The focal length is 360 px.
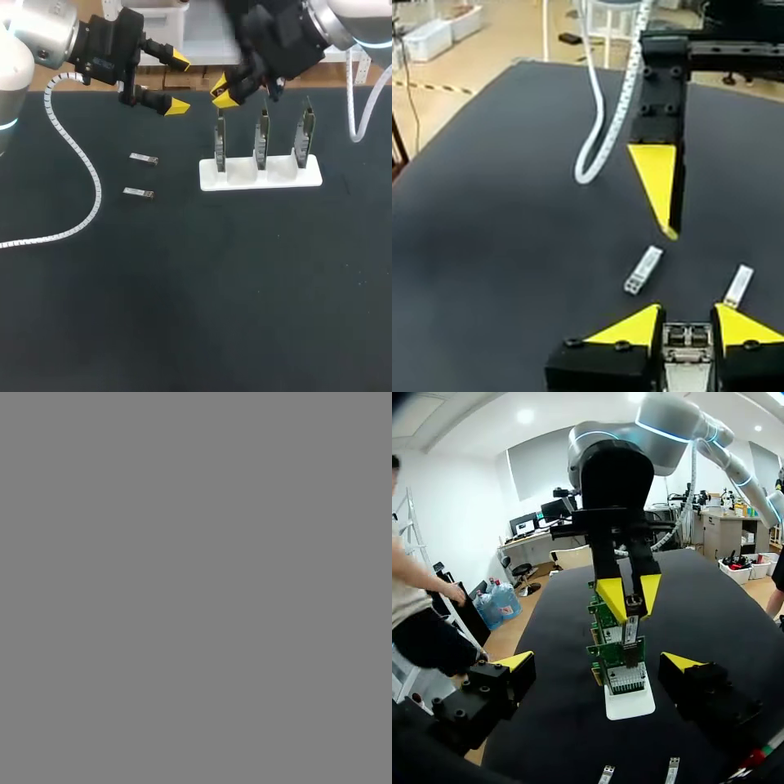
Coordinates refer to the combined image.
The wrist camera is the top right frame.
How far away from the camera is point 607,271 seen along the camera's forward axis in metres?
0.35

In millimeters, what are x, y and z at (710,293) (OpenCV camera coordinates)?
(113, 95, 317)

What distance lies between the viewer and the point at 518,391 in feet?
0.87

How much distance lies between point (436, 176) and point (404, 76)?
2525mm

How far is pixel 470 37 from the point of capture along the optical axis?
2.88 metres

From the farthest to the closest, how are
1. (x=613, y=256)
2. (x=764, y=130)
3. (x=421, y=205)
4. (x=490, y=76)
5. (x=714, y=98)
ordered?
1. (x=490, y=76)
2. (x=714, y=98)
3. (x=764, y=130)
4. (x=421, y=205)
5. (x=613, y=256)

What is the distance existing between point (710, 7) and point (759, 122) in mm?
423

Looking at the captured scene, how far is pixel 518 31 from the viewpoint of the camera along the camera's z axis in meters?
2.89

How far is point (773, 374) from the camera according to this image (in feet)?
0.21

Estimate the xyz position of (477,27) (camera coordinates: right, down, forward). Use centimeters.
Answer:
(-113.9, -150.0, 296.6)

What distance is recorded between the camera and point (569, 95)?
582 mm

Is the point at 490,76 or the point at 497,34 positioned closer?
the point at 490,76

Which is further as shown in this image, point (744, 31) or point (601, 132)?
point (601, 132)

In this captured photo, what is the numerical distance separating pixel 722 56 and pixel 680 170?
0.218 feet

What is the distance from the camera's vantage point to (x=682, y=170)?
5.86 inches

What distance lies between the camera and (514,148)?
19.24 inches

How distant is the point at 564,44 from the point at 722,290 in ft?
8.65
